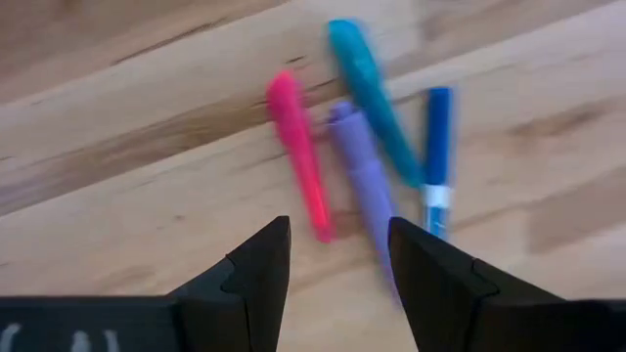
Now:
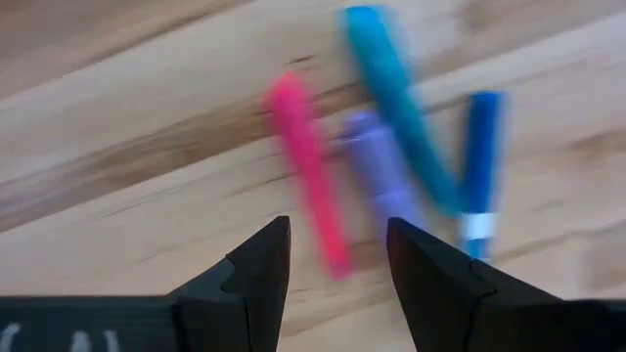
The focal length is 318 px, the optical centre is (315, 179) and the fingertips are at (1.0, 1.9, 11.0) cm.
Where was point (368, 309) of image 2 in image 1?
[351, 272]
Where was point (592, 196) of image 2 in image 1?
[528, 174]
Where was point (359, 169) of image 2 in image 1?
[341, 149]
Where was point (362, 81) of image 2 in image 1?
[343, 77]
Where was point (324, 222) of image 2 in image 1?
[312, 194]
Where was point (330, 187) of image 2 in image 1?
[316, 164]
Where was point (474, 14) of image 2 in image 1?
[432, 25]
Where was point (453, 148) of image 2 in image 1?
[415, 132]
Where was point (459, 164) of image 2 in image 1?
[420, 145]
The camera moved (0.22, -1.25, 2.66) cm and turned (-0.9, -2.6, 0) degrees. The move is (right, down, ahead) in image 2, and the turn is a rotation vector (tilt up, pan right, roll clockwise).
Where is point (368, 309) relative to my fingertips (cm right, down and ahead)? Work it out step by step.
Same point in image 1: (351, 272)
Lens distortion: small
With the camera's turn undone = (351, 272) rotated by (0.9, 2.6, 0) degrees = (366, 267)
Parallax in y = 267 − 309 = -42 px
Pixels from centre = 267 − 179 = 88 px
Depth = (focal length × move down − pixels from centre × move ahead) / parallax = (318 × (-1.25) − 88 × 2.66) / (-42) = (-397.5 − 234.08) / (-42) = -631.58 / (-42) = 15.0 cm
Right of the camera = (x − centre x) × depth / focal length = (368 − 315) × 15.0 / 318 = 2.5 cm
Down from the camera = (y − centre y) × depth / focal length = (309 − 179) × 15.0 / 318 = 6.1 cm
Offset = (right, down, depth) − fingertips = (2.5, 6.1, 15.0) − (1.0, 1.9, 11.0) = (1.5, 4.2, 4.0) cm
Between the fingers? no
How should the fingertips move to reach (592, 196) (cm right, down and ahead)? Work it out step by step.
Same point in image 1: (528, 174)
Lens distortion: small
With the camera's turn undone = (528, 174) rotated by (0.9, 2.6, 0) degrees = (550, 169)
Parallax in x = 550 − 592 = -42 px
Pixels from centre = 550 − 315 = 235 px
Depth = (focal length × move right − pixels from centre × move ahead) / parallax = (318 × 0.22 − 235 × 2.66) / (-42) = (69.96 − 625.1) / (-42) = -555.14 / (-42) = 13.2 cm
Right of the camera ≈ 11.7 cm
Down from the camera ≈ 0.7 cm
Offset = (right, down, depth) − fingertips = (11.7, 0.7, 13.2) − (1.0, 1.9, 11.0) = (10.7, -1.2, 2.2) cm
Between the fingers? no
